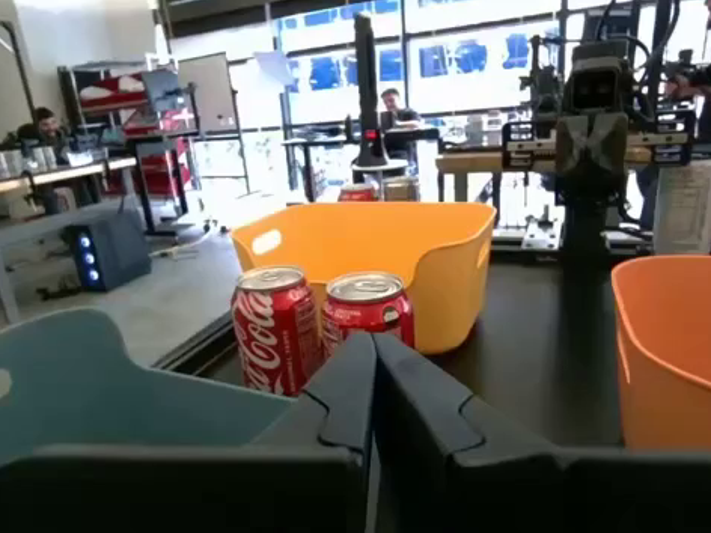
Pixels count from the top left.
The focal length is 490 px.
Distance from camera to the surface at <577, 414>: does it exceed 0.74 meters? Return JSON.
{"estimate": false}
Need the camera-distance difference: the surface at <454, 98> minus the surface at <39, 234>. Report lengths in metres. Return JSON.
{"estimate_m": 1.07}
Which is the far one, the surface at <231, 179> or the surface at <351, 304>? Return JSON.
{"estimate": "surface at <231, 179>"}
